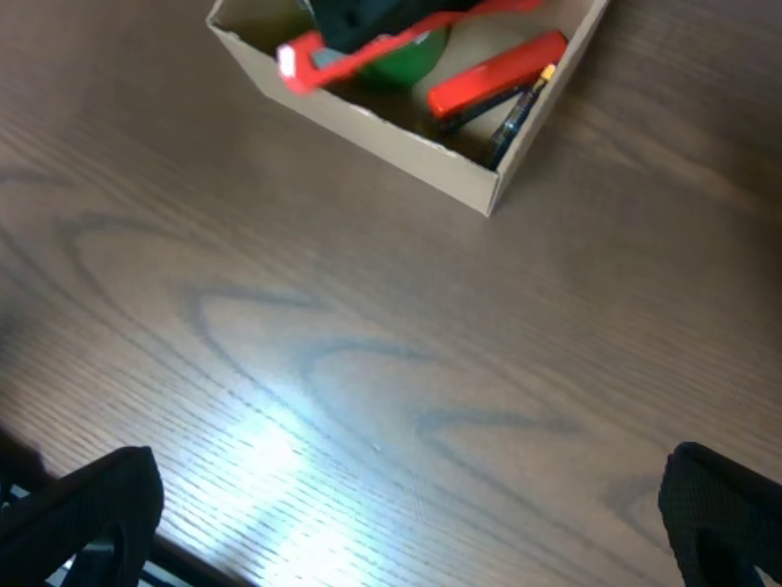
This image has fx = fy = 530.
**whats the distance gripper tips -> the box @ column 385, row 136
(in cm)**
About 24.9 cm

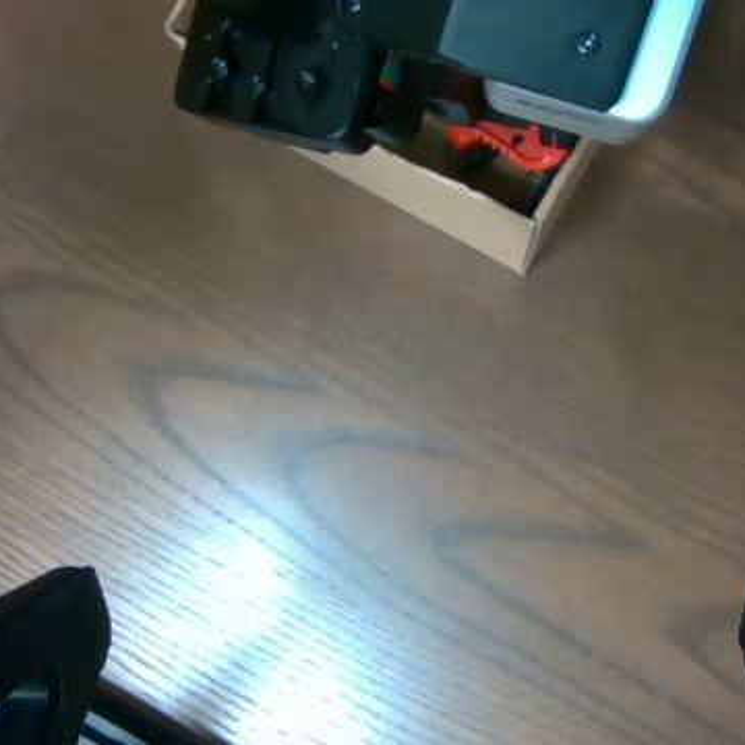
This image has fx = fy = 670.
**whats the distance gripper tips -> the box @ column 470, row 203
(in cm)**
About 22.6 cm

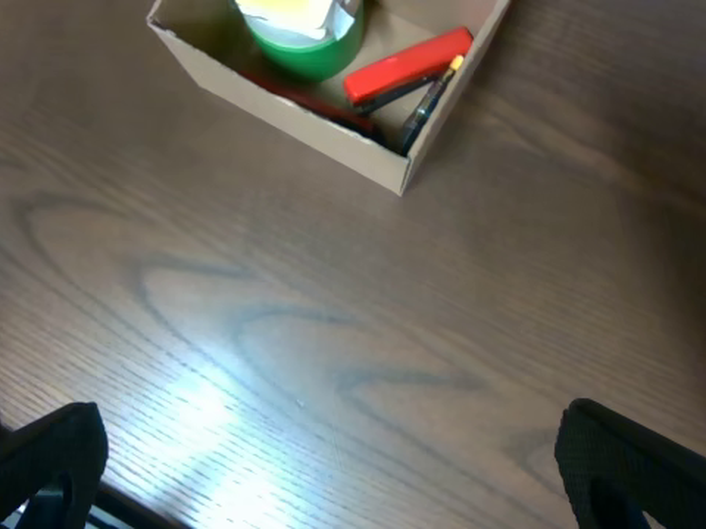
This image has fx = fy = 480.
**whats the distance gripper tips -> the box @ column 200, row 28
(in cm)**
About 33.9 cm

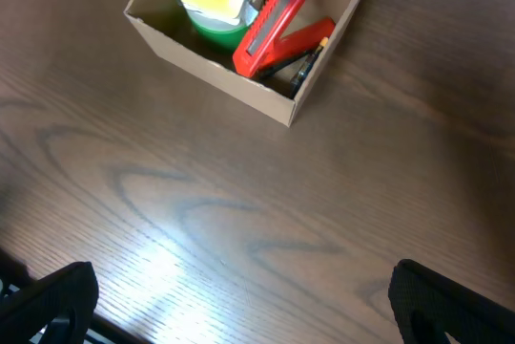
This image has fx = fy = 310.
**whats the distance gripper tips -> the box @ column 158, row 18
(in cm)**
About 33.9 cm

